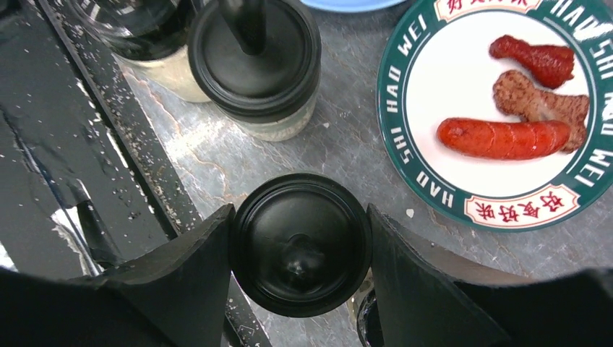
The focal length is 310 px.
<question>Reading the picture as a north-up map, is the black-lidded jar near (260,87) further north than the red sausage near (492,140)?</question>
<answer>Yes.</answer>
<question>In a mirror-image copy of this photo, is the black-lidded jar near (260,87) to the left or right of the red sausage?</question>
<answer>Right.</answer>
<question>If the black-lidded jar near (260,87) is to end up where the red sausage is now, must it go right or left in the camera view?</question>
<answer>Right.</answer>
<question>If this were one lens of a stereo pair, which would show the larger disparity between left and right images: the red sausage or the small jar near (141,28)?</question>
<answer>The small jar.</answer>
